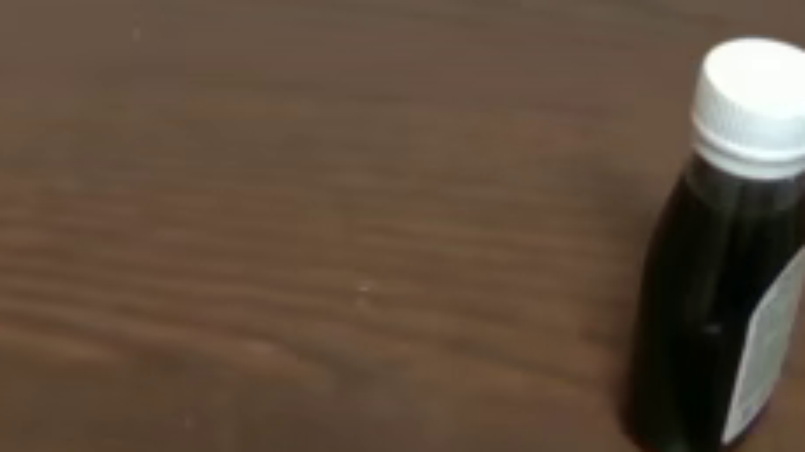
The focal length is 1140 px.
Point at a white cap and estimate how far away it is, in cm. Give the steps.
Location: (764, 85)
Edge pixels: (763, 40), (763, 176)
Span in the image = 176 - 40 = 136 px
Actual span ≈ 3.2 cm
Depth = focal length · actual span / span in the image = 1140 · 3.2 / 136 = 26.8 cm
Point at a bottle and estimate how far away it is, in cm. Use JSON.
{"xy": [733, 243], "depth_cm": 26.8}
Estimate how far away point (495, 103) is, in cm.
44.5
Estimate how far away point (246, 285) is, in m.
0.358
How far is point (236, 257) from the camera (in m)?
0.369
